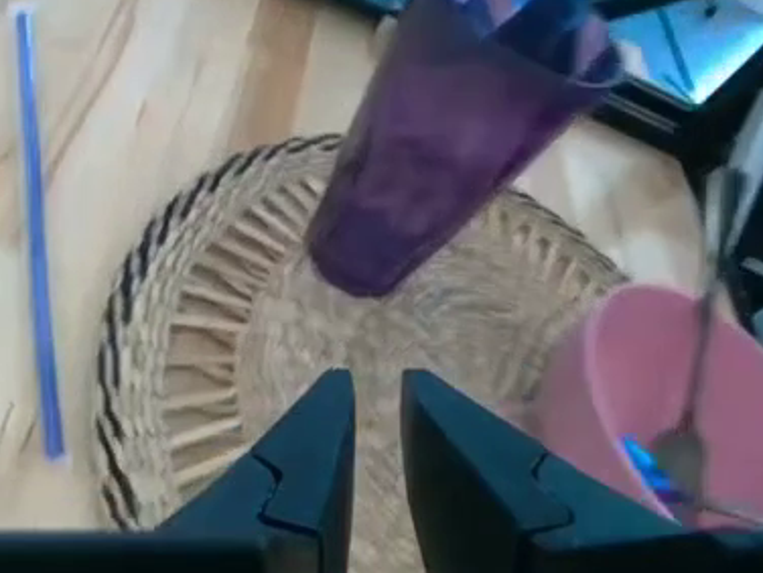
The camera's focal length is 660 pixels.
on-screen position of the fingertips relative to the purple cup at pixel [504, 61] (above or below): Below.
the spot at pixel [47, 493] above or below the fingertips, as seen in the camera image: Below.
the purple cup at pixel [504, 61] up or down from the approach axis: Up.
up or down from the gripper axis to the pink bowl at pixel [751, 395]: Down.
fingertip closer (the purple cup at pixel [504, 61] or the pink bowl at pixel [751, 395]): The purple cup.
